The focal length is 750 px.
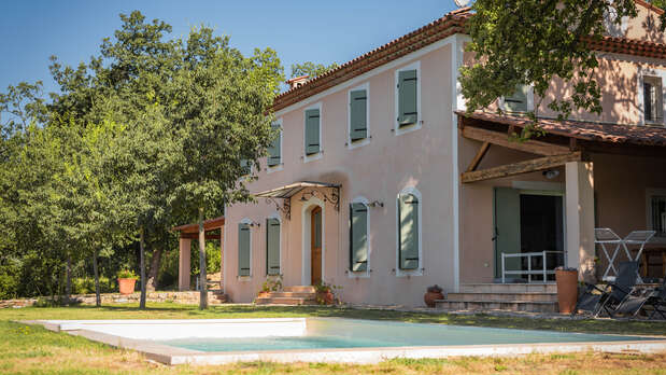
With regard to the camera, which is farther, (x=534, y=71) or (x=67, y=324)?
(x=534, y=71)

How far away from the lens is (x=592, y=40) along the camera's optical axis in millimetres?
15402

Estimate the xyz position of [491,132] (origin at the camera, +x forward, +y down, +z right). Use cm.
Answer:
(1369, -101, 288)

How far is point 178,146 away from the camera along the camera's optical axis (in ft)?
46.6

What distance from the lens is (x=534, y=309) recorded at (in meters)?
12.1

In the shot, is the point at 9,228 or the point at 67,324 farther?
the point at 9,228

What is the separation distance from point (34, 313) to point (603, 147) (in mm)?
11749

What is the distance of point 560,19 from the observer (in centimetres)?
1103

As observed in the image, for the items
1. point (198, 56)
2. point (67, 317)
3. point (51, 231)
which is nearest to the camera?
point (67, 317)

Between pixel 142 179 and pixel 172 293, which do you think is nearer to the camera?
pixel 142 179

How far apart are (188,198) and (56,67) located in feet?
66.3

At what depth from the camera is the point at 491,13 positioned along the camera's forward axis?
1098 cm

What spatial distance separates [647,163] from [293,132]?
918cm

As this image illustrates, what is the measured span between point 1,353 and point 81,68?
27910 millimetres

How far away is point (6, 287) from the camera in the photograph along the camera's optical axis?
25.4 metres

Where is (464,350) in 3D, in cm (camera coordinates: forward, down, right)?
(550, 119, 96)

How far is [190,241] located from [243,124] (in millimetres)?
14984

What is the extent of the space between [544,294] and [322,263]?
25.1 ft

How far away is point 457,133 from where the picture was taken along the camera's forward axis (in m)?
14.5

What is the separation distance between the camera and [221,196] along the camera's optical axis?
576 inches

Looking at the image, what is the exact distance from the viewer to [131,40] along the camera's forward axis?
105ft

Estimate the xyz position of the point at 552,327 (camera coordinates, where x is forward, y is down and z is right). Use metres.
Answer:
(8.78, 1.63, 2.57)

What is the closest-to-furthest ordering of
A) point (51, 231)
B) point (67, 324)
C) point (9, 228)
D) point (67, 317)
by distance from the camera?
point (67, 324) → point (67, 317) → point (51, 231) → point (9, 228)
